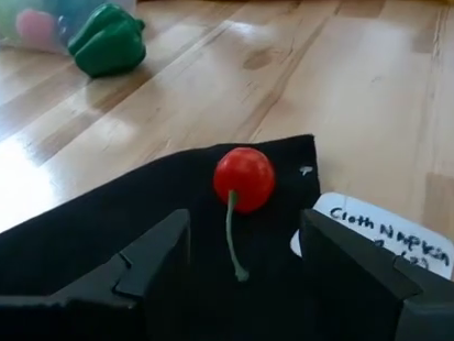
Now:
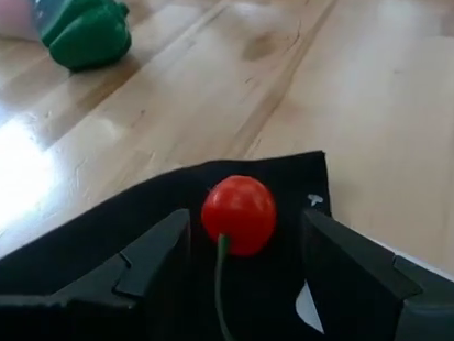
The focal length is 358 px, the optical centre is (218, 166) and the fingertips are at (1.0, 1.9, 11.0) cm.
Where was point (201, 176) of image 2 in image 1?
[212, 154]
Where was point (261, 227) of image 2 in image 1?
[262, 186]
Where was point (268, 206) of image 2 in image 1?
[269, 172]
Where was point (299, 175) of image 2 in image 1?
[293, 153]
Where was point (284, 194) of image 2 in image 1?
[280, 166]
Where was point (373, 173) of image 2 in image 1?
[353, 153]
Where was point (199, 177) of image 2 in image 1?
[210, 155]
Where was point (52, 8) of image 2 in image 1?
[74, 24]
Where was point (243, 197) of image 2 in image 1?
[248, 162]
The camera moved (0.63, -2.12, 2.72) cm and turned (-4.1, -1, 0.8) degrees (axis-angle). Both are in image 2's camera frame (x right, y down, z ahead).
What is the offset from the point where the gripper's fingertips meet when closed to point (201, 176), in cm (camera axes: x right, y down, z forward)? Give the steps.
In image 1: (212, 154)
Lens distortion: small
Corrected for the turn = (212, 154) rotated by (4.1, 1, -0.8) degrees = (218, 128)
Shift in y = 128 - 176 = -48 px
Pixels from centre = 128 - 166 = -38 px
Depth = (focal length × move down - pixels from centre × move ahead) / shift = (358 × (-2.12) - (-38) × 2.72) / (-48) = (-758.96 - (-103.36)) / (-48) = -655.6 / (-48) = 13.7 cm
Right of the camera = (x - centre x) × depth / focal length = (201 - 218) × 13.7 / 358 = -0.7 cm
Down from the camera = (y - centre y) × depth / focal length = (176 - 166) × 13.7 / 358 = 0.4 cm
Offset = (right, down, depth) - fingertips = (-0.7, 0.4, 13.7) - (1.0, 1.9, 11.0) = (-1.7, -1.5, 2.7) cm
Between the fingers? no
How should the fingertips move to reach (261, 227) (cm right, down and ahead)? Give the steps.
In image 1: (262, 186)
Lens distortion: small
Corrected for the turn = (262, 186) rotated by (4.1, 1, -0.8) degrees = (268, 160)
Shift in y = 160 - 227 = -67 px
Pixels from centre = 160 - 166 = -6 px
Depth = (focal length × move down - pixels from centre × move ahead) / shift = (358 × (-2.12) - (-6) × 2.72) / (-67) = (-758.96 - (-16.32)) / (-67) = -742.64 / (-67) = 11.1 cm
Right of the camera = (x - centre x) × depth / focal length = (261 - 218) × 11.1 / 358 = 1.3 cm
Down from the camera = (y - centre y) × depth / focal length = (227 - 166) × 11.1 / 358 = 1.9 cm
Offset = (right, down, depth) - fingertips = (1.3, 1.9, 11.1) - (1.0, 1.9, 11.0) = (0.3, 0.0, 0.1) cm
Between the fingers? yes
